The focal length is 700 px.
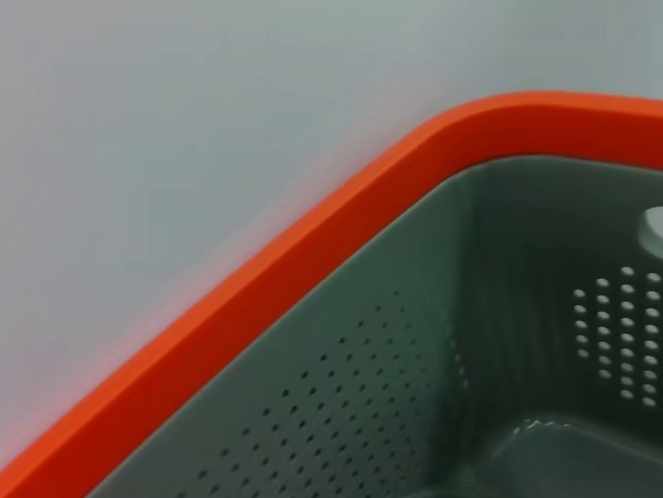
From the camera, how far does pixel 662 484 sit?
12.76 inches

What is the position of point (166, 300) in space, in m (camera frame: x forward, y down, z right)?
(0.226, 0.016, -0.053)

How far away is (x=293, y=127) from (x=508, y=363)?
0.174 m

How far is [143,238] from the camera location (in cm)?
21.3

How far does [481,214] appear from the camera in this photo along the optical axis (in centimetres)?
29.2

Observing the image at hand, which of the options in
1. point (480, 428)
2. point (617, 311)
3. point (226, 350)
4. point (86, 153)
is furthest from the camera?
point (480, 428)

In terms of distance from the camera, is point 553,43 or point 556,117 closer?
point 556,117

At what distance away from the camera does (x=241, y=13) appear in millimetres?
212

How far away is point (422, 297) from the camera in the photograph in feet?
0.977

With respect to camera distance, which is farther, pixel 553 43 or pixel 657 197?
pixel 553 43

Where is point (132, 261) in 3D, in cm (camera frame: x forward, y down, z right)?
(21.3, 0.4, -6.0)

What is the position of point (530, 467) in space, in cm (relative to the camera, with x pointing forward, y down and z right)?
(34.9, 10.8, 9.9)

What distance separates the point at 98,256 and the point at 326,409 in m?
0.116

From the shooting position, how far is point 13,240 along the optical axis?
18.7 cm

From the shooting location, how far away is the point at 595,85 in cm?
37.9

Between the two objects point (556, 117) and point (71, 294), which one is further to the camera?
point (556, 117)

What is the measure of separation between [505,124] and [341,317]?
0.096 m

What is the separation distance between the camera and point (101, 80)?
0.618ft

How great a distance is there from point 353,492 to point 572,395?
4.74 inches

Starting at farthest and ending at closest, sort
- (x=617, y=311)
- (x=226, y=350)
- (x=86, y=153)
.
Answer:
1. (x=617, y=311)
2. (x=226, y=350)
3. (x=86, y=153)

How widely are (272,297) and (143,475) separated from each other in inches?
2.74

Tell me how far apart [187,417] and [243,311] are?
0.126ft

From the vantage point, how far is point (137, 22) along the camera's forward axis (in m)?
0.191
